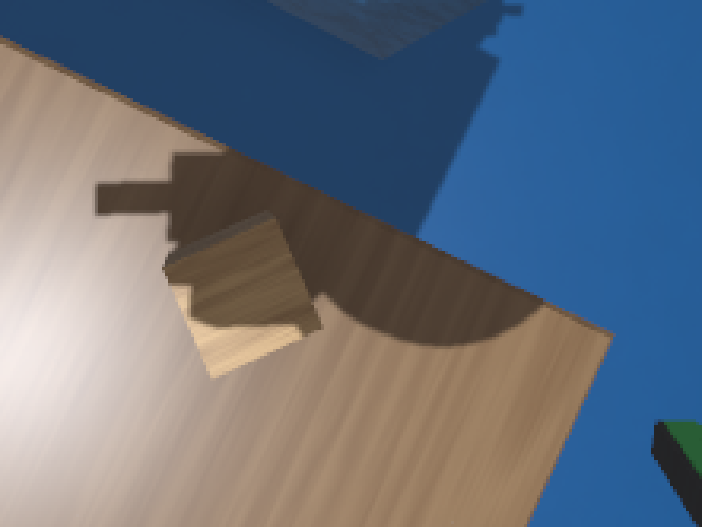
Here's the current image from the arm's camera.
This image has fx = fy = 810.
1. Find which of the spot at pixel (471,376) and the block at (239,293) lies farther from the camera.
the spot at pixel (471,376)
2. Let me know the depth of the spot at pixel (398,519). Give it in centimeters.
about 26.3 centimetres
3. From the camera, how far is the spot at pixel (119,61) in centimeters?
about 101.6 centimetres
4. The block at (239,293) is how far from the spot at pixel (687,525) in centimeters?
about 120.8 centimetres
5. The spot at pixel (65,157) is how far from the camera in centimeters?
about 23.0 centimetres
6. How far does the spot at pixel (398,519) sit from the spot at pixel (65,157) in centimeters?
about 15.0 centimetres
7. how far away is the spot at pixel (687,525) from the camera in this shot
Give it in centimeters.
about 124.5 centimetres
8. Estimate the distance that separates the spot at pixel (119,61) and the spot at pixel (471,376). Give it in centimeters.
about 88.1 centimetres
